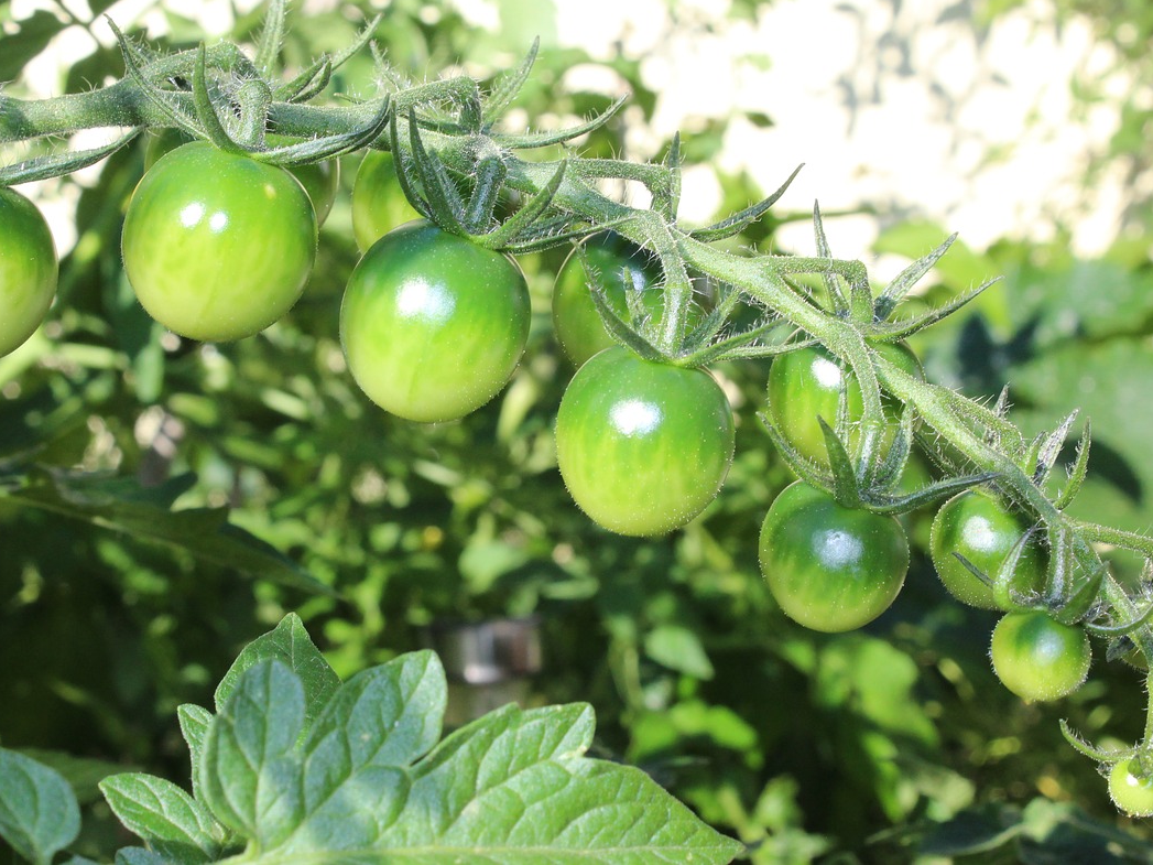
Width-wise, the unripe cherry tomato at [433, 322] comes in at 0.024 m.
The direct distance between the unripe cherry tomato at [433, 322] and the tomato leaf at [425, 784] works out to 0.065 m.
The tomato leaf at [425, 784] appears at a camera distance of 0.206 m.
